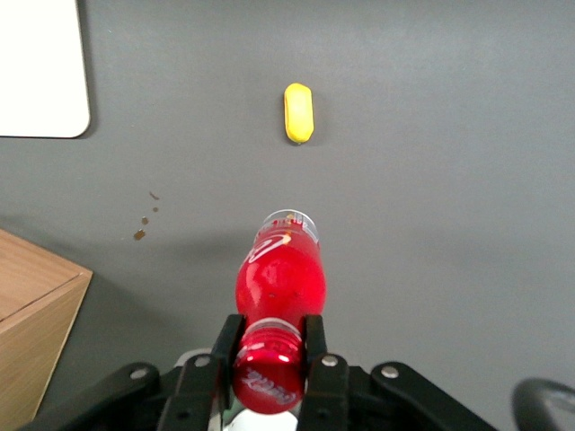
more distant: pixel column 520, row 387 or the coke bottle: Pixel column 520, row 387.
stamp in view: False.
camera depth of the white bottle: White bottle not found.
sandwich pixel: Not in frame.
